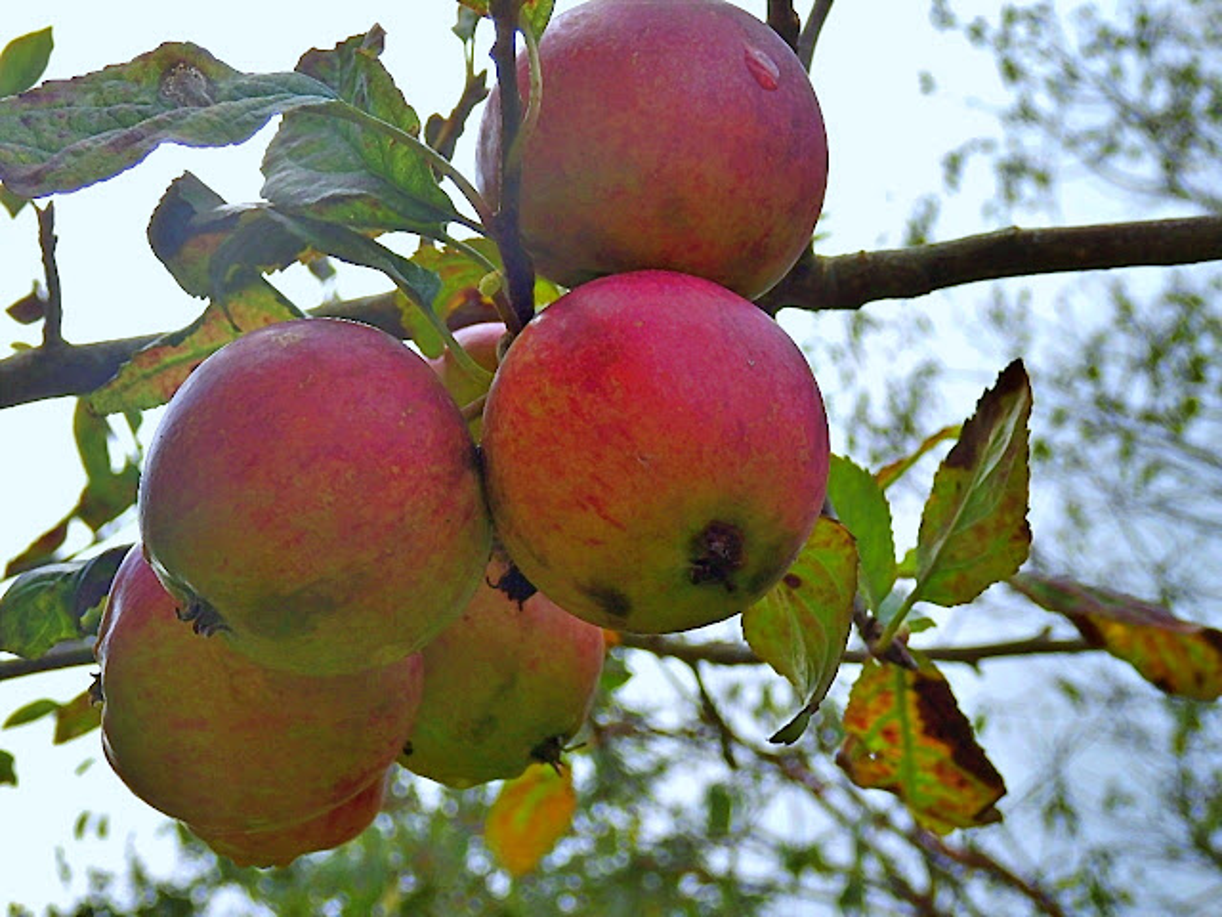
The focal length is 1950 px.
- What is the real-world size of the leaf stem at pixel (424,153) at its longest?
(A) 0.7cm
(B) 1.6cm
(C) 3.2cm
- (C)
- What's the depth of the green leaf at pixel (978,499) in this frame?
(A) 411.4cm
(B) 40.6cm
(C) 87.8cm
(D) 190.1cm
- (B)
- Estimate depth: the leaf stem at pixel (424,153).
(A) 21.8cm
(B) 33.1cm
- (B)
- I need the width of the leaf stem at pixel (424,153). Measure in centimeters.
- 0.2cm
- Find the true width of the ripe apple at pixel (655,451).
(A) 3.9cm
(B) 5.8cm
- (B)
